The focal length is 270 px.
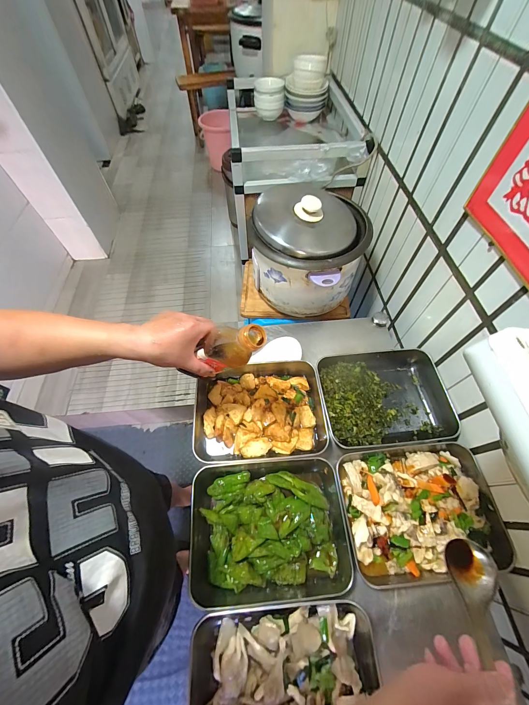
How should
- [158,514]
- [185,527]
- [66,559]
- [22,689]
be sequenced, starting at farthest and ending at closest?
[185,527]
[158,514]
[66,559]
[22,689]

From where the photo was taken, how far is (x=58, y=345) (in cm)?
34.4

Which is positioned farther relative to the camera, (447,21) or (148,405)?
(148,405)

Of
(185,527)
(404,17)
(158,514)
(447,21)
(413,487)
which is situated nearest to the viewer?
(158,514)

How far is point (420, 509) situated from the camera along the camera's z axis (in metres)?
0.389

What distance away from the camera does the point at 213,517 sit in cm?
47.1

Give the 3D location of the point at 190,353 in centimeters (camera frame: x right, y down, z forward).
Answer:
(-11.0, 0.2, 40.4)

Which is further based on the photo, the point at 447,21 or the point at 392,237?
the point at 392,237

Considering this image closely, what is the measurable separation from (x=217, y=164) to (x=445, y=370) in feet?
7.846

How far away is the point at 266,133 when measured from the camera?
112.7 cm

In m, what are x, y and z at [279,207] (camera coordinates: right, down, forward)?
(0.038, -0.362, 0.675)

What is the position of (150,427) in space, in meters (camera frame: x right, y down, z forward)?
(-0.548, 0.360, 1.297)

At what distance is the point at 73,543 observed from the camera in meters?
0.238

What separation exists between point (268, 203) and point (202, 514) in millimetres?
711

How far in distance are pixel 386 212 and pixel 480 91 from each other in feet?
1.041

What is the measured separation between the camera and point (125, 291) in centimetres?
150.7

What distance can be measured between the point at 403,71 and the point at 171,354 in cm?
86.2

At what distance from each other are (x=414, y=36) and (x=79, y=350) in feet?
3.073

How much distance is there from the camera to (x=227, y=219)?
1777 millimetres

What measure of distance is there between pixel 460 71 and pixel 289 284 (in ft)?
1.547

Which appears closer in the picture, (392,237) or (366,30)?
(392,237)

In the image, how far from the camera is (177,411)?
1.220 meters

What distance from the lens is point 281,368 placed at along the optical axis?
1.966ft
